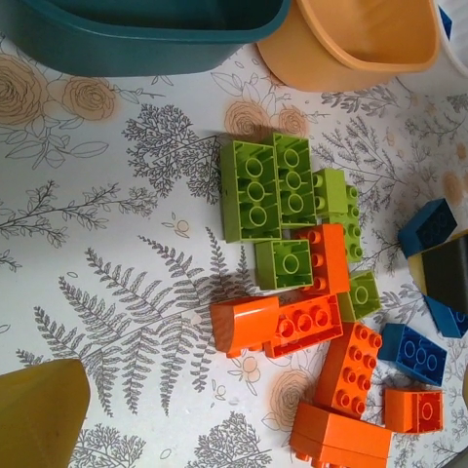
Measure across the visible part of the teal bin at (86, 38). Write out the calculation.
True span ≈ 12.5 cm
Edge pixels: (9, 38), (262, 38)
Apparent span = 262 − 9 = 253 px
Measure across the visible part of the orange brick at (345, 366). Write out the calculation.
True span ≈ 3.6 cm
Edge pixels: (325, 360), (371, 375)
Apparent span = √((371 − 325)² + (375 − 360)²) = 48 px
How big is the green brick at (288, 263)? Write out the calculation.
True span ≈ 3.7 cm
Edge pixels: (256, 266), (310, 262)
Apparent span = √((310 − 256)² + (266 − 262)²) = 54 px
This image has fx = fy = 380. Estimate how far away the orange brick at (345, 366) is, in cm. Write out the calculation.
Distance = focal length × true span / apparent span = 380 × 3.6 / 48 = 28.5 cm
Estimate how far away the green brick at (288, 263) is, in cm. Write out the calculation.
Distance = focal length × true span / apparent span = 380 × 3.7 / 54 = 26.0 cm
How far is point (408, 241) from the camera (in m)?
0.341
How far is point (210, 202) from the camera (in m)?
0.249
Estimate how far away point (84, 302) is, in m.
0.199
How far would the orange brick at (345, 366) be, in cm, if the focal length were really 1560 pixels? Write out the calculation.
Distance = focal length × true span / apparent span = 1560 × 3.6 / 48 = 117.0 cm
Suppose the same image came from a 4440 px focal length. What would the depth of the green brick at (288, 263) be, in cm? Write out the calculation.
Distance = focal length × true span / apparent span = 4440 × 3.7 / 54 = 304.2 cm
